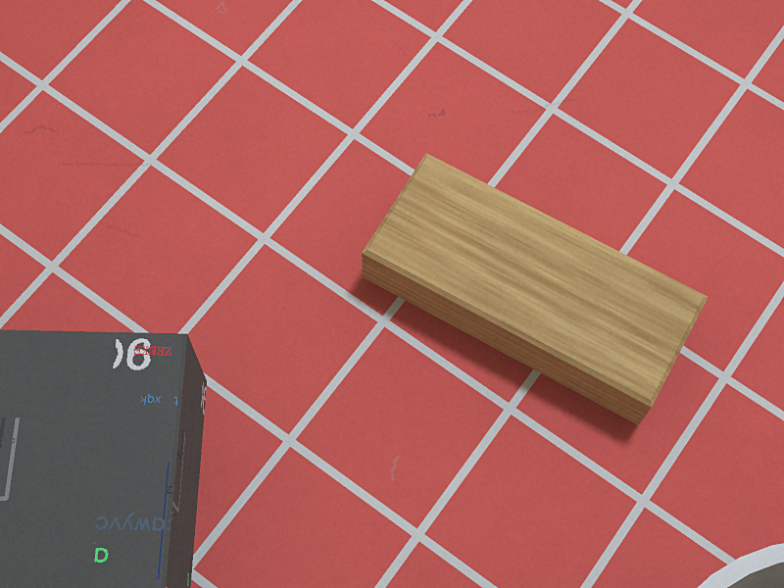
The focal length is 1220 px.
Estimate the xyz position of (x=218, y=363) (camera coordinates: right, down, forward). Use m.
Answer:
(-0.046, 0.018, 0.321)

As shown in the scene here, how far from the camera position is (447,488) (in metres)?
0.309

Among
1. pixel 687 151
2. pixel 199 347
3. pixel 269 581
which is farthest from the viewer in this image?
pixel 687 151

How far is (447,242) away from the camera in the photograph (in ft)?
1.034

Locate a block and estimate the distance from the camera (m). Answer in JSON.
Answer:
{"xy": [532, 287], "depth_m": 0.311}

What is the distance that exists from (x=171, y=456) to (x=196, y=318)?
0.060 metres

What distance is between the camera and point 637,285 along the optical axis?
0.311 meters

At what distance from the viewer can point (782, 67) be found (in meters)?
0.358

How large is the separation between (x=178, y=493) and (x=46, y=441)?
3.2 cm

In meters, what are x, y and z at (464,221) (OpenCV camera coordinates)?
(0.019, -0.019, 0.317)

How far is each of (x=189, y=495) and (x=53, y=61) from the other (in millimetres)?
141

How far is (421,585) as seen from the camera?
0.300 metres

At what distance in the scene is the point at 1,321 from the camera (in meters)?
0.325

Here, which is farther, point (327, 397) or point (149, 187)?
point (149, 187)

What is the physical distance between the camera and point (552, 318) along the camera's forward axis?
0.308 m

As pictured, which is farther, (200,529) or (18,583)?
(200,529)

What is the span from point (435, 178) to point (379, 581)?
105mm

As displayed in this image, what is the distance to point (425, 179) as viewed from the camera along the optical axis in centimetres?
32.2
